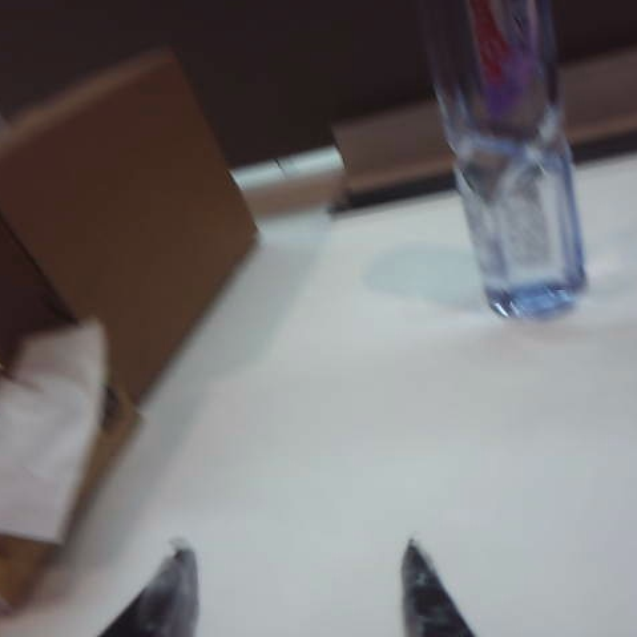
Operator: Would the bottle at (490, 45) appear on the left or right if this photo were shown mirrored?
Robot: left
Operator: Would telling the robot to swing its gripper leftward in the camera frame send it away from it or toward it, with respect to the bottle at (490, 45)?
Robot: away from it
